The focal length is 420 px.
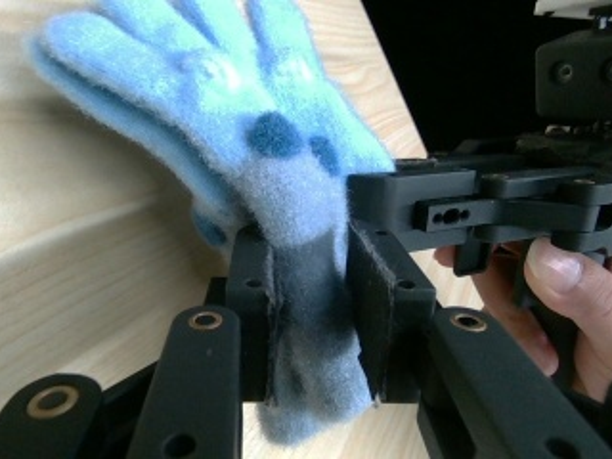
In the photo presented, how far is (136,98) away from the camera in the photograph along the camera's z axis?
0.263 ft

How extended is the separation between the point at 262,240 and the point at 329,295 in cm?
1.7

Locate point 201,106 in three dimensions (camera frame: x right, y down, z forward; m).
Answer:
(-0.021, -0.025, 0.082)

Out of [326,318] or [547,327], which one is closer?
[326,318]

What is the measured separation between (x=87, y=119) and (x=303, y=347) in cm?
9.2

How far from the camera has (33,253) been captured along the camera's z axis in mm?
95

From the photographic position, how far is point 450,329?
0.06 metres

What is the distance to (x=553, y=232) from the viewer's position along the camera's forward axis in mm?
130

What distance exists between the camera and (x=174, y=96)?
81mm

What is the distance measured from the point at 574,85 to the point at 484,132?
0.32m

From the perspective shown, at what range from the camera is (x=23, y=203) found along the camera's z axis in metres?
0.10

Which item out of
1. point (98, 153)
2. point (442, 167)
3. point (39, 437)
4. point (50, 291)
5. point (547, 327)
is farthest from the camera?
point (547, 327)

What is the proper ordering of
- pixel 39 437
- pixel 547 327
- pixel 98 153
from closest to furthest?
pixel 39 437
pixel 98 153
pixel 547 327

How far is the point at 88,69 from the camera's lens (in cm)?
7.9

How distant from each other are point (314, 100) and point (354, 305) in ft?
0.17

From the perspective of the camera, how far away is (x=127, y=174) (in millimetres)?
124

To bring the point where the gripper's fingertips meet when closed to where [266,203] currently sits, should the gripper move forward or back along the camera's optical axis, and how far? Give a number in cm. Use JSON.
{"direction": "back", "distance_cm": 3.2}

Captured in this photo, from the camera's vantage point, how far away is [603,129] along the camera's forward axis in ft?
0.54

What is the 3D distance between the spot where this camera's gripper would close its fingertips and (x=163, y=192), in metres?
0.06

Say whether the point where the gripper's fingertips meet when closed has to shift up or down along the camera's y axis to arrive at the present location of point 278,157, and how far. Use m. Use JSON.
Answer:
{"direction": "up", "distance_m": 0.022}

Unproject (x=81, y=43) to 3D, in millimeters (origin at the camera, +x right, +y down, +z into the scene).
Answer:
(-45, -37, 79)

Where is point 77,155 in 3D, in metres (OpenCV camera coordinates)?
(-0.065, -0.021, 0.113)

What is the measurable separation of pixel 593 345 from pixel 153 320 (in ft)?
0.51

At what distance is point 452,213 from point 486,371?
0.08 m

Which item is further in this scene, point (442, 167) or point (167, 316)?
point (442, 167)

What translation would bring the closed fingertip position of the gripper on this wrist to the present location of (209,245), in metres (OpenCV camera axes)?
(-0.035, -0.002, 0.030)
